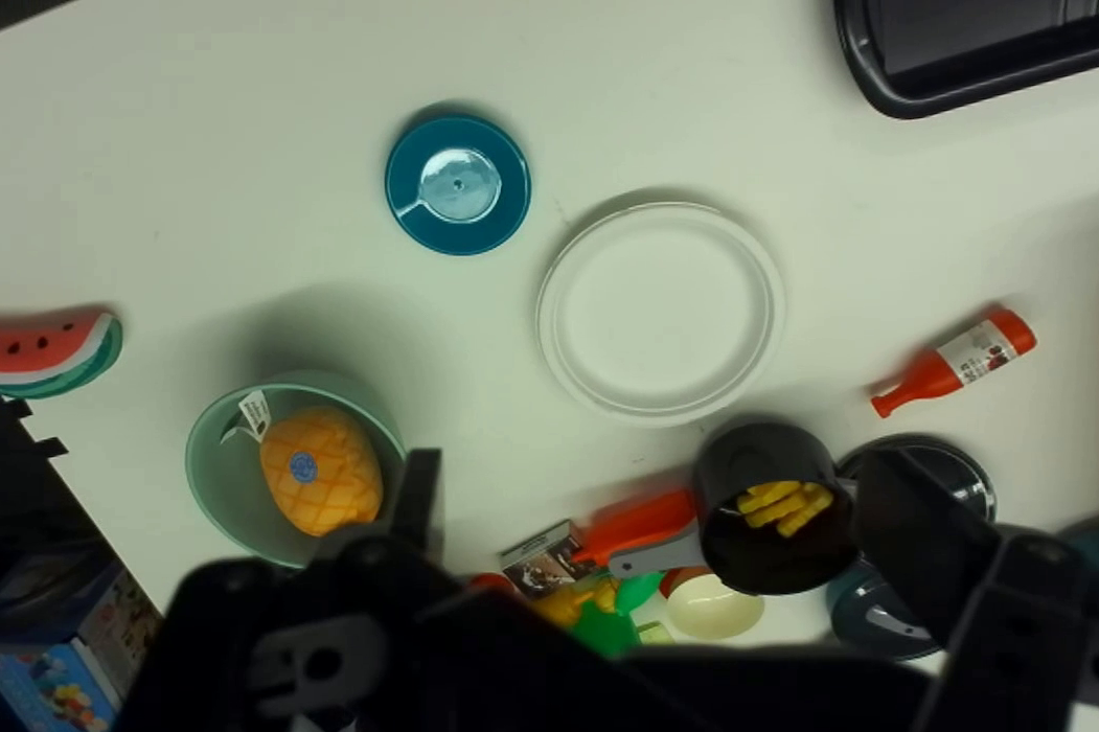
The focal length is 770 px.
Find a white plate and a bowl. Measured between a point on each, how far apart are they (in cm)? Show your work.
White plate: pixel (660, 301), depth ~ 55.5 cm
Bowl: pixel (224, 469), depth ~ 58.1 cm
Difference in the image plane ~ 34.7 cm
Depth difference = 58.1 - 55.5 = 2.6 cm
Straight-line distance = sqrt(difference in the image plane**2 + depth difference**2) = sqrt(34.7**2 + 2.6**2) = 34.8 cm
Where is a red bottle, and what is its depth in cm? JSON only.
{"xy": [994, 343], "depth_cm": 52.4}
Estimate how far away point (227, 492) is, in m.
0.581
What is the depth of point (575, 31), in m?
0.472
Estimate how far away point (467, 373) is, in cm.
59.9
